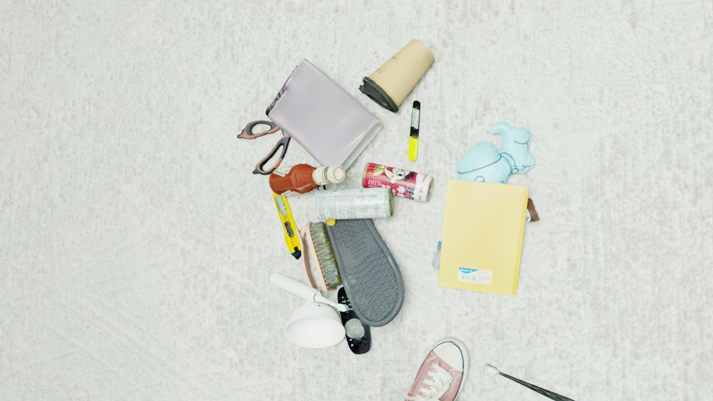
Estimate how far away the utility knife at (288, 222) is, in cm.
108.1
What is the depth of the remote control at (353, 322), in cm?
101.7
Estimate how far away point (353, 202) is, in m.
0.947
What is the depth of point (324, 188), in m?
1.031
